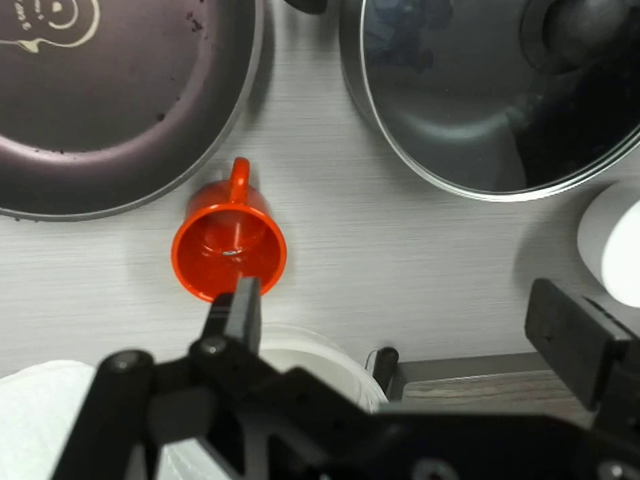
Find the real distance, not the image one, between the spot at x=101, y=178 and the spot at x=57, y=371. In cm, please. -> 21.4cm
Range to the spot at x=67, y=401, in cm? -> 44.7cm
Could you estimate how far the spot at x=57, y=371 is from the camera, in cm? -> 47.9cm
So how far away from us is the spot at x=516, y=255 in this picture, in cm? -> 52.6cm
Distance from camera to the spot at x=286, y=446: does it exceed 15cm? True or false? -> False
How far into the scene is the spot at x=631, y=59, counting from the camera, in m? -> 0.385m
